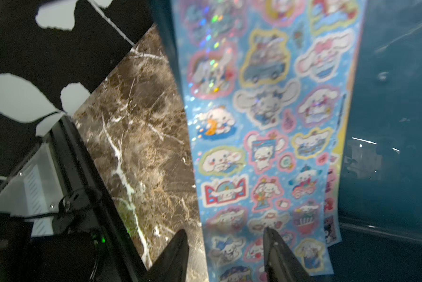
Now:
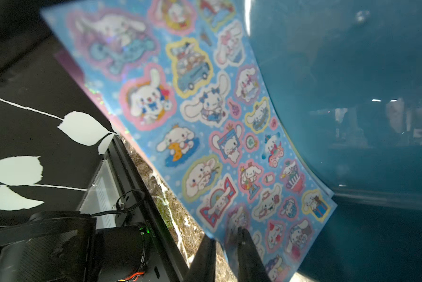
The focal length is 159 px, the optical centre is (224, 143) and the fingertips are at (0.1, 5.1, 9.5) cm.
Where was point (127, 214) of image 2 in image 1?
[75, 217]
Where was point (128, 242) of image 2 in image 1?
[76, 252]
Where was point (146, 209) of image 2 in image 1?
[102, 213]
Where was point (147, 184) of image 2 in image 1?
[107, 183]
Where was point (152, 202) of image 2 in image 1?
[111, 204]
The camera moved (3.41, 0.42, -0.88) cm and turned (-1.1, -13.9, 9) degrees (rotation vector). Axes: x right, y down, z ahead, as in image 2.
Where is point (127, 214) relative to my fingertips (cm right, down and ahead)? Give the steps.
Same point in image 1: (75, 217)
Lens distortion: small, but non-square pixels can throw off triangulation
Depth by eye ≈ 27.6 cm
Right of the camera ≈ -16.7 cm
Down from the camera ≈ 11.4 cm
Offset = (right, down, depth) − fingertips = (-16.7, 11.4, 27.6) − (0.1, 5.1, 9.5) = (-16.8, 6.3, 18.1) cm
Is that point where the fingertips would close? no
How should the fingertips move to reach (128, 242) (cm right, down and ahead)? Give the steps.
Same point in image 1: (76, 252)
Lens distortion: small
Corrected for the turn = (76, 252) rotated by (1.1, 13.9, -9) degrees = (151, 247)
Parallax in x = 151 − 128 = 23 px
Pixels from centre = 151 − 224 = -73 px
Depth = (focal length × move right − pixels from centre × move ahead) / parallax = (159 × 3.41 − (-73) × (-0.88)) / 23 = (542.19 − 64.24) / 23 = 477.95 / 23 = 20.8 cm
Right of the camera ≈ -12.6 cm
Down from the camera ≈ 12.0 cm
Offset = (right, down, depth) − fingertips = (-12.6, 12.0, 20.8) − (0.1, 5.1, 9.5) = (-12.7, 6.9, 11.3) cm
Is that point where the fingertips would close? no
